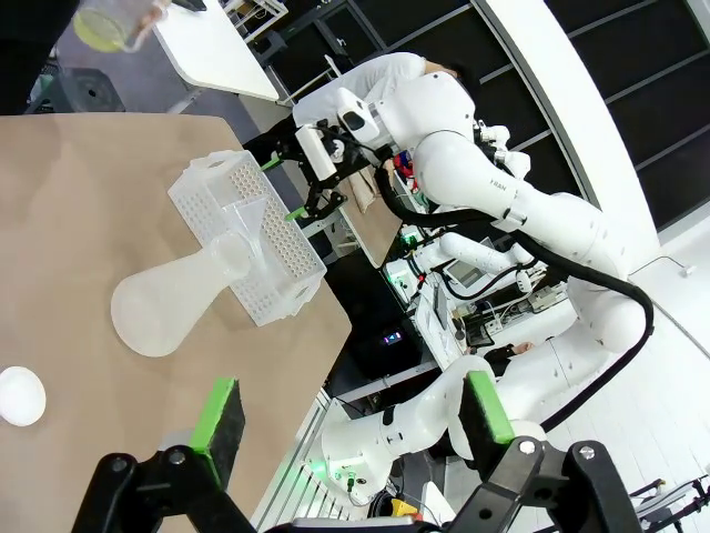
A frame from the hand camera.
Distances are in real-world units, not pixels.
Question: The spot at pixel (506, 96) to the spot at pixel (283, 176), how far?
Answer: 8.8 feet

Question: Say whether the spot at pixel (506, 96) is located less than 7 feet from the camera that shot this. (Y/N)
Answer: N

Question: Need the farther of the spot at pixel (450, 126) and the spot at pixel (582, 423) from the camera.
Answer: The spot at pixel (582, 423)

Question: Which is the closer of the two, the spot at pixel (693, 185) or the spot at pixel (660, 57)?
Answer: The spot at pixel (660, 57)

